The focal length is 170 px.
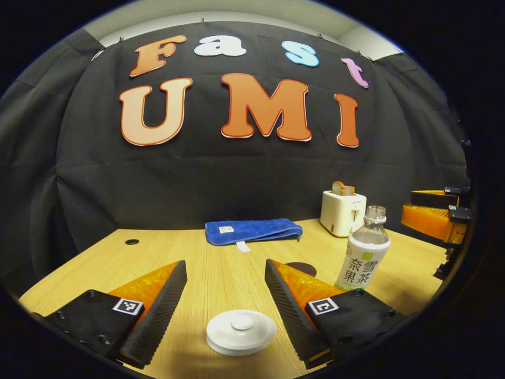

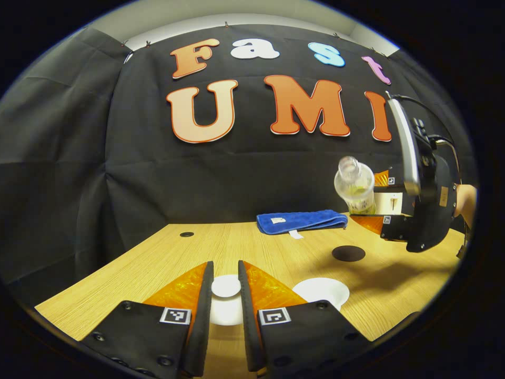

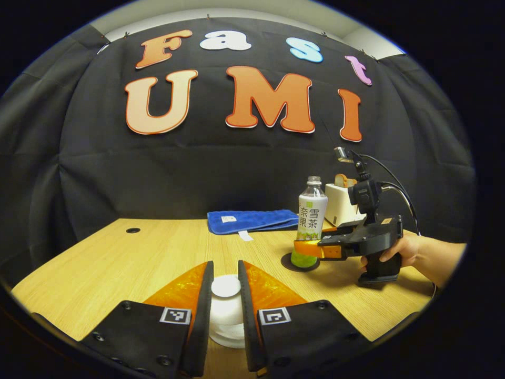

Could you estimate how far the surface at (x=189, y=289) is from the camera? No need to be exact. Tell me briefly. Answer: Roughly 0.09m.
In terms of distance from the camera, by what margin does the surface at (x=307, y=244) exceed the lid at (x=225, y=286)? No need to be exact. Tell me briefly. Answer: Roughly 0.19m.
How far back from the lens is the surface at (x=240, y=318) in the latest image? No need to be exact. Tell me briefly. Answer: Looks like 0.07m.
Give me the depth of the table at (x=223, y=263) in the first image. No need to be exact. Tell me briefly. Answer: 0.42m from the camera.
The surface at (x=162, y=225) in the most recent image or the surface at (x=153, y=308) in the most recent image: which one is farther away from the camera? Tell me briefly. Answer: the surface at (x=162, y=225) in the most recent image
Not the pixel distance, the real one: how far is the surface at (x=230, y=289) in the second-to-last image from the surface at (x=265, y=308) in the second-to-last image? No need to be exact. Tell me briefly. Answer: The distance is about 0.03m.
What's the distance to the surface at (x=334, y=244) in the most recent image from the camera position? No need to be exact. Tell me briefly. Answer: Close to 0.24m.
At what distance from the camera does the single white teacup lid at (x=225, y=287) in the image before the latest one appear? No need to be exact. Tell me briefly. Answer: Around 0.10m.
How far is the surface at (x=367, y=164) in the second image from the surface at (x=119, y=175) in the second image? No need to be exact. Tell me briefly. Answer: ~1.08m
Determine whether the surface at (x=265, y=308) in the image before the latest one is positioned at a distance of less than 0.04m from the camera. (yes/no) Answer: No.
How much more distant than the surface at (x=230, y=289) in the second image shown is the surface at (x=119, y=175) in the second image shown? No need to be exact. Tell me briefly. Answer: Around 0.46m, I think.
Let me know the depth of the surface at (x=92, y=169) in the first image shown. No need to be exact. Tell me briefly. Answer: Depth: 0.44m.
